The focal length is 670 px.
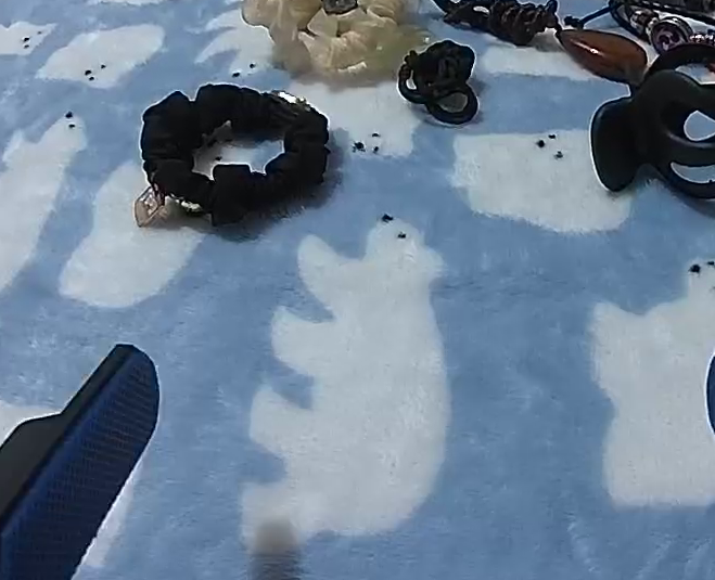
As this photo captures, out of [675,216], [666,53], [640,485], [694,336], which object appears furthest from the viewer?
[666,53]

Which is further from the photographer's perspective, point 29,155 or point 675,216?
point 29,155

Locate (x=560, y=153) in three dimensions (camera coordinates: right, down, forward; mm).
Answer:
(69, -46, 217)

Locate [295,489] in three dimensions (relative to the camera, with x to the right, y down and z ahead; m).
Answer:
(-0.015, 0.047, 0.153)

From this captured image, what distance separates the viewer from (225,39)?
0.918 feet

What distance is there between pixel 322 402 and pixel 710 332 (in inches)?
4.14

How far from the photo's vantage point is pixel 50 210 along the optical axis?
219mm

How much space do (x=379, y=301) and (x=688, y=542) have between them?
103 millimetres

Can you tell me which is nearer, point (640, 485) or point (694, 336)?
point (640, 485)

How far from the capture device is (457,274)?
189 millimetres

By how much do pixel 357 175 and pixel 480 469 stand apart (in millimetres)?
109

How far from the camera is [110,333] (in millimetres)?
186

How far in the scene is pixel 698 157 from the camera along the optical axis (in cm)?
18.2

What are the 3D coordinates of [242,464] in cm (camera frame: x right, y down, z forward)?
(-2.8, 4.3, 15.8)

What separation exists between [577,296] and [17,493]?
149 mm

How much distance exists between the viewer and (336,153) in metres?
0.23

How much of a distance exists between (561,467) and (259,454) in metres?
0.07

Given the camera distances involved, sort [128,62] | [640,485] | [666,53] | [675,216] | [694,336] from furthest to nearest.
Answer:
[128,62]
[666,53]
[675,216]
[694,336]
[640,485]

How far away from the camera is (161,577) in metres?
0.14

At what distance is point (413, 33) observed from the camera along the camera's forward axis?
258 millimetres

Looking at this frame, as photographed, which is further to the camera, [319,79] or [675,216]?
[319,79]

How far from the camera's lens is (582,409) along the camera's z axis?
158 mm

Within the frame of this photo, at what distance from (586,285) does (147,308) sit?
0.414 feet
